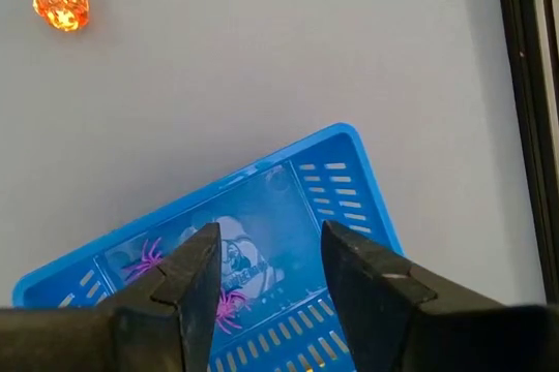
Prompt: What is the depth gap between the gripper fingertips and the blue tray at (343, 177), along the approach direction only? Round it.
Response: 6 centimetres

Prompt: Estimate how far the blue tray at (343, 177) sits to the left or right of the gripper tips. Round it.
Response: right: 4 centimetres

